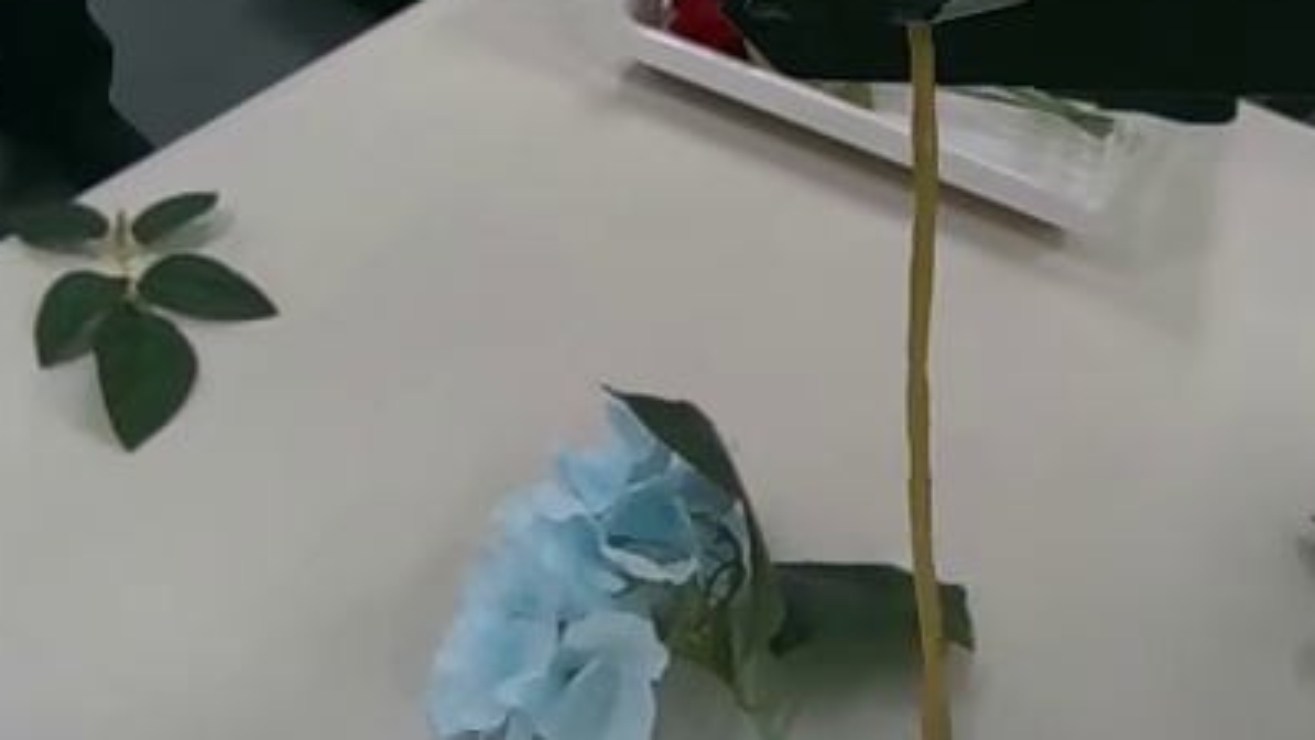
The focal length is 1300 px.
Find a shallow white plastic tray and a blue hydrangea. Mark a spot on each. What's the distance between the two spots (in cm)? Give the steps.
Shallow white plastic tray: pixel (1015, 166), depth ≈ 86.8 cm
Blue hydrangea: pixel (569, 616), depth ≈ 39.7 cm
Difference across the image ≈ 27.6 cm
Depth difference = 86.8 − 39.7 = 47.1 cm
Straight-line distance = √(difference across the image² + depth difference²) = √(27.6² + 47.1²) = 54.6 cm
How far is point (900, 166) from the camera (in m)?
0.839
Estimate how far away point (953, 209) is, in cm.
81.2
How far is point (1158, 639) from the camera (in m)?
0.550
